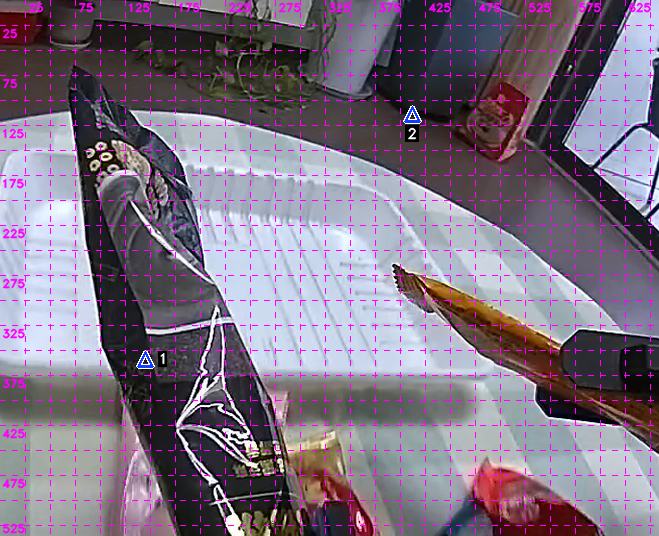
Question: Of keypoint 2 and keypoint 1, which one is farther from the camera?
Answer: That's keypoint 2.

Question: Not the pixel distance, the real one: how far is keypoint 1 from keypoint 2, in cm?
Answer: Estimated: 244.2cm.

